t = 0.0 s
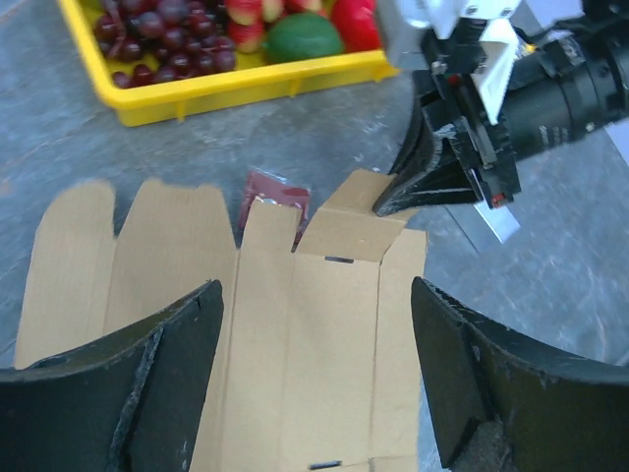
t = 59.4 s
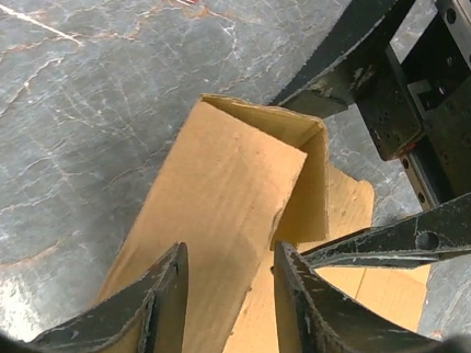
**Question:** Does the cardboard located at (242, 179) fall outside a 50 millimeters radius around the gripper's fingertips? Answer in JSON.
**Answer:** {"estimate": false}

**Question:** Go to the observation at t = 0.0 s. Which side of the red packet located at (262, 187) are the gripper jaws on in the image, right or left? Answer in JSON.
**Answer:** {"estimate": "right"}

